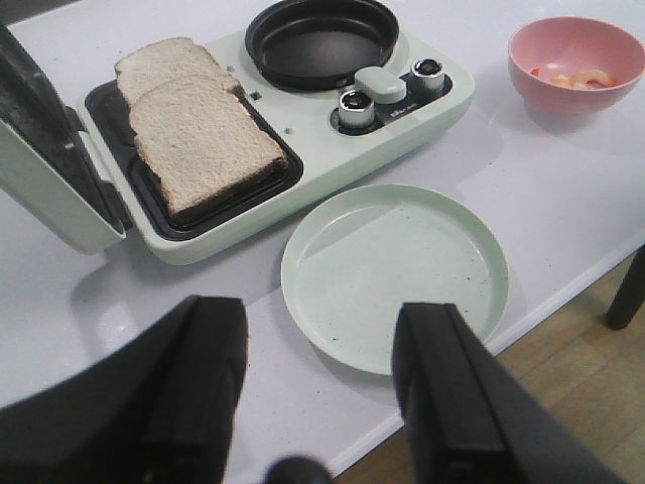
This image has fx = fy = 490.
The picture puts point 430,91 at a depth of 48.4 centimetres.
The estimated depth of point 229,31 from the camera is 69.9 centimetres.
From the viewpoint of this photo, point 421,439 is 8.7 centimetres away.
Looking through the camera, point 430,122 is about 47.0 centimetres away.
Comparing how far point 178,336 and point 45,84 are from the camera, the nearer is point 178,336.
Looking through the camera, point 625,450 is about 104.7 centimetres away.
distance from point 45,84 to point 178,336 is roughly 45.7 centimetres
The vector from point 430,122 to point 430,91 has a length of 3.6 centimetres.
